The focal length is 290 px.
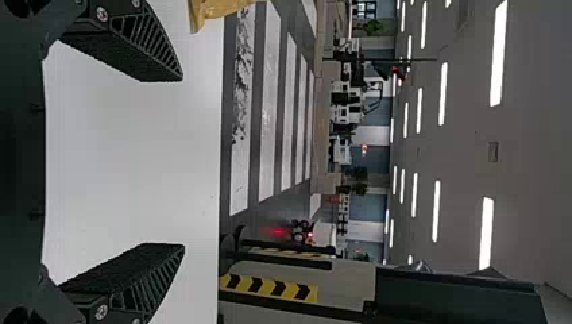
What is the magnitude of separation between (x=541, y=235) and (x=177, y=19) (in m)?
3.38

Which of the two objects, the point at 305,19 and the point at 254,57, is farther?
the point at 305,19

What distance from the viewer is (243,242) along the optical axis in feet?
9.00

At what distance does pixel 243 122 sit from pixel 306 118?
3.22 metres

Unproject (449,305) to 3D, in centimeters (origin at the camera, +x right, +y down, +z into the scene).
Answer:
(74.8, 68.1, 136.4)

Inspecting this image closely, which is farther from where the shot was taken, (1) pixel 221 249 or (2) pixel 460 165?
(2) pixel 460 165

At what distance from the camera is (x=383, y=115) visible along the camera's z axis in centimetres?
1341.2

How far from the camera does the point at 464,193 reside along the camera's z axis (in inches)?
178.06

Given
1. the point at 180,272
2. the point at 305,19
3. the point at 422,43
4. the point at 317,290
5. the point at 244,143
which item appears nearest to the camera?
the point at 180,272

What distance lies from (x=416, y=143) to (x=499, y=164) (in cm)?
524.0

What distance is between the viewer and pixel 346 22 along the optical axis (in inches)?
357.94

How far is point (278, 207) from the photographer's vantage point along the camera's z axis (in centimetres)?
407.5

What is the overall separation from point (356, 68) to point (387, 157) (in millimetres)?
5381

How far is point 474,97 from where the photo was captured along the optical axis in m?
4.36

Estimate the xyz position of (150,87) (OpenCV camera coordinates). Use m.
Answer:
(-0.205, -0.108, 0.427)

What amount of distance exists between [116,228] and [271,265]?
2448 millimetres

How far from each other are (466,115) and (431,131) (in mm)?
2239

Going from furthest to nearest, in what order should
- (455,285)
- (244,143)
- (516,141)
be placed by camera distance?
(516,141), (244,143), (455,285)

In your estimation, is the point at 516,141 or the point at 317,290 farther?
the point at 516,141

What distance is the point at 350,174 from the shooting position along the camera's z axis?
548.54 inches

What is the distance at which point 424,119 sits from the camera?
765.0 centimetres

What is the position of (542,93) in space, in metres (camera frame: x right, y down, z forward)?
(2.361, -0.627, 2.717)

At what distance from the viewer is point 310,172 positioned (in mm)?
6628
